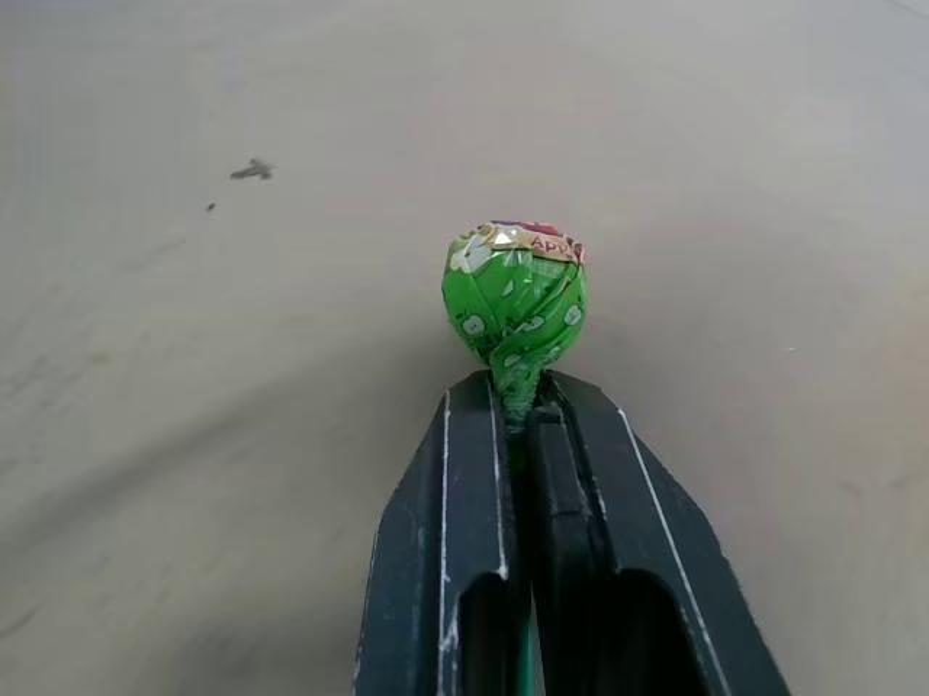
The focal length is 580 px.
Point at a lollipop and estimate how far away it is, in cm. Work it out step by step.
Position in the image: (516, 308)
Edges: (481, 225), (559, 357)
Size in pixels = √((559 - 481)² + (357 - 225)²) = 153 px
Actual size ≈ 2.4 cm
Distance from the camera = focal length · actual size / size in pixels = 580 · 2.4 / 153 = 9.1 cm
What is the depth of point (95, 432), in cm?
9.4
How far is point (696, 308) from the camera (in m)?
0.111
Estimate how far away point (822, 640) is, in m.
0.079
